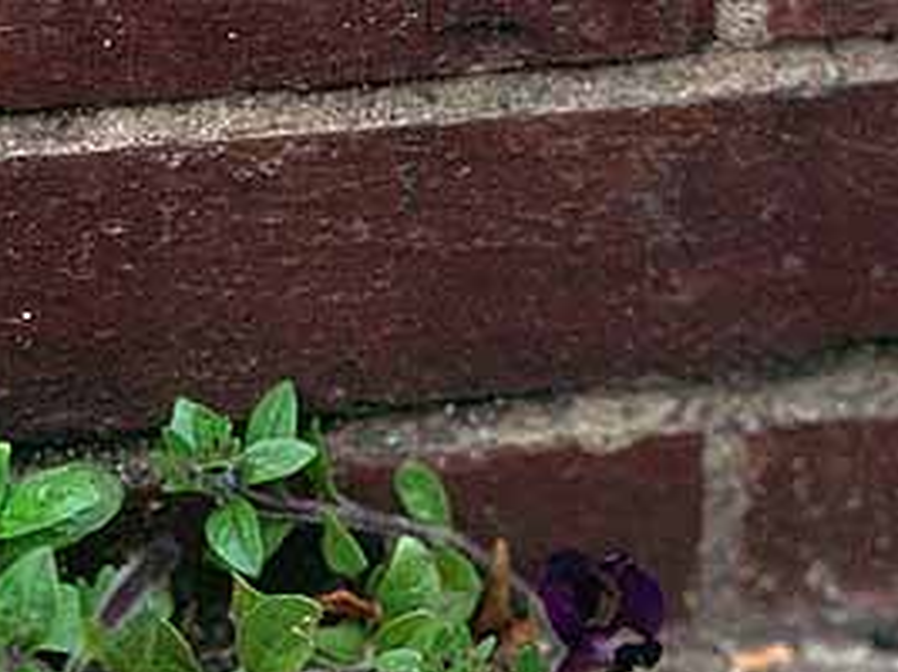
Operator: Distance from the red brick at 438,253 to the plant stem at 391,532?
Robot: Just about 0.054 m.
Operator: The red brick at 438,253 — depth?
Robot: It's 0.804 m away.
